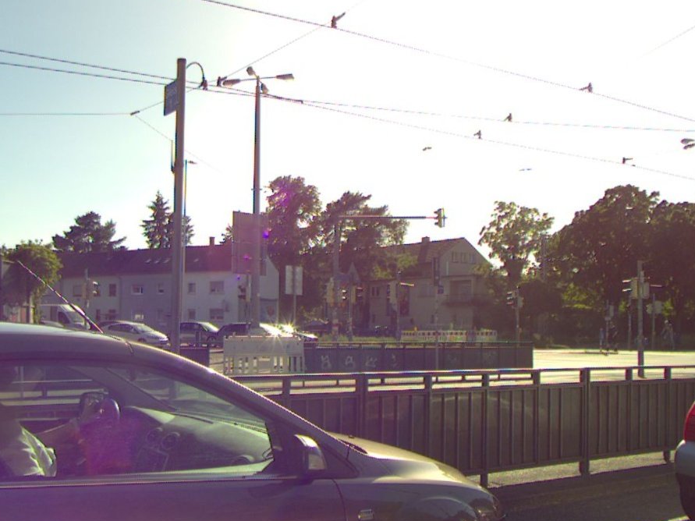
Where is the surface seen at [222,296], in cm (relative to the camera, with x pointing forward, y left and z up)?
(7739, 1281, -355)

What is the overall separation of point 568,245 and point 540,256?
11.5 ft

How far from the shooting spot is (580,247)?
74983 mm

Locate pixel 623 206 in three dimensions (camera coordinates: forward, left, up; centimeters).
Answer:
(7308, -2336, 432)

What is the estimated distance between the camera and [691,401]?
638cm

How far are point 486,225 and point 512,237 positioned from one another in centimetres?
285

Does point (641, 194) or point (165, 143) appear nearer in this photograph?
point (165, 143)

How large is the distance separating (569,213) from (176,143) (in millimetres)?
73633

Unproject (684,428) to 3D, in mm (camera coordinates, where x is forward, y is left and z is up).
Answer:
(6365, -2513, -1254)

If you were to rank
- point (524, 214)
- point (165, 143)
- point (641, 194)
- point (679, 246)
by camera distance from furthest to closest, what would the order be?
point (641, 194) > point (524, 214) > point (679, 246) > point (165, 143)

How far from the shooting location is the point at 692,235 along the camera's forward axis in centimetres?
6613

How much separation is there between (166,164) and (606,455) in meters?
5.66

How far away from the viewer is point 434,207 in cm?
3907

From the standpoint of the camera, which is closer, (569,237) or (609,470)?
(609,470)

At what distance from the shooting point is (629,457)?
8.36 metres

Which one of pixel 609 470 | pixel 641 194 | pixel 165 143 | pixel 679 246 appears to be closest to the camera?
pixel 165 143

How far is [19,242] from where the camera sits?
2804 cm

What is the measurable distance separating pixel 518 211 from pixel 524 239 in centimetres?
301

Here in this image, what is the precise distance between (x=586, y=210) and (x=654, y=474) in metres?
68.1

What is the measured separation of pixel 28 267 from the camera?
1105 inches

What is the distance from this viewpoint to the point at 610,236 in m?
72.5

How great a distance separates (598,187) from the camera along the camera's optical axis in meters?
75.3

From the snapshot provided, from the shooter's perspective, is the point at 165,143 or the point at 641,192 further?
the point at 641,192
